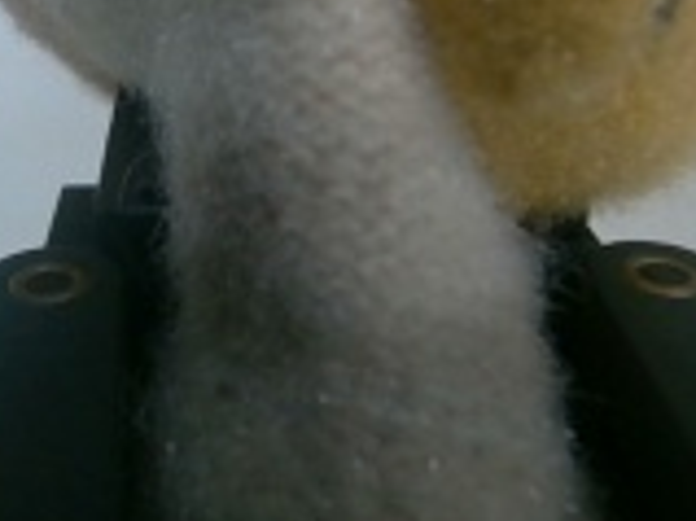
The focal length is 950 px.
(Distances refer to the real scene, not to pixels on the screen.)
d(point (444, 396), point (286, 391)): 1 centimeter
point (693, 448) depth value: 6 centimeters
point (444, 396) depth value: 7 centimeters
lens-to-point (413, 212) distance: 7 centimeters
camera-to-point (330, 356) distance: 7 centimeters
viewer distance to point (120, 404): 7 centimeters
